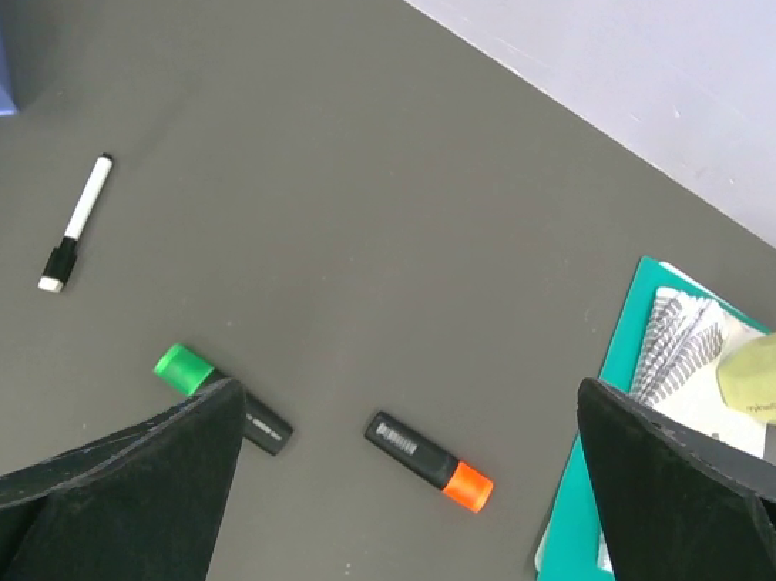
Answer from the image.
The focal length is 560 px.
longest extent of the orange-capped highlighter at [410, 447] (cm) ... 11
camera range to the green-capped highlighter at [182, 366] (cm) ... 39
line length the orange-capped highlighter at [410, 447] to the green-capped highlighter at [182, 366] (cm) ... 17
the orange-capped highlighter at [410, 447] depth estimate (cm) ... 42
